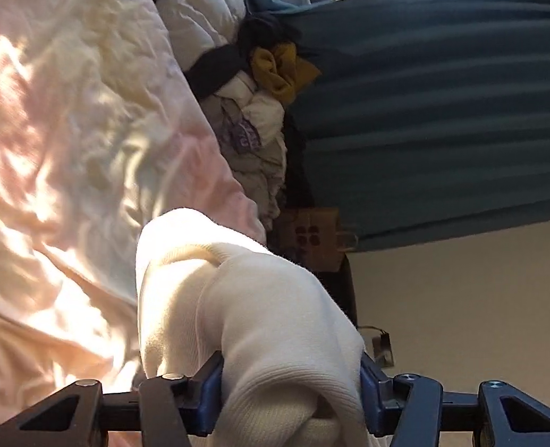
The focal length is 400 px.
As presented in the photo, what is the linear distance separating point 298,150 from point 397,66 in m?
0.564

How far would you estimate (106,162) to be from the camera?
0.409m

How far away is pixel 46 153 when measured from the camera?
1.029 ft

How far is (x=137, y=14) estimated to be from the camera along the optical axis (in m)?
0.485

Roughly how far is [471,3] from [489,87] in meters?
0.427

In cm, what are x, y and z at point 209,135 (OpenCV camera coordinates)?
(-10.9, -14.7, 64.5)

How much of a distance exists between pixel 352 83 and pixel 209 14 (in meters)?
0.776

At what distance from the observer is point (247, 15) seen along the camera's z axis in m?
1.177

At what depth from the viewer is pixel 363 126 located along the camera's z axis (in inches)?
68.44

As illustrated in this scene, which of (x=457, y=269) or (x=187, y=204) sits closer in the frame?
(x=187, y=204)

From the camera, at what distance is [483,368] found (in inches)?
60.09

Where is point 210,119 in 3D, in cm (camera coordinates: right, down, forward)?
(-19.3, -31.0, 114.3)

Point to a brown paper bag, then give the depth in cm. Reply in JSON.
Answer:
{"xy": [315, 239], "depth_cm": 181.6}

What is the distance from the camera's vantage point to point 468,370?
1.545m

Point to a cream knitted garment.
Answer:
(256,319)

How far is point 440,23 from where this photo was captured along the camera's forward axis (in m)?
1.345

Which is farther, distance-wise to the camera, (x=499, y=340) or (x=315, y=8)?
(x=499, y=340)

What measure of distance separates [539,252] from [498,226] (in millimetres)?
297

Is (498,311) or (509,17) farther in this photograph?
(498,311)
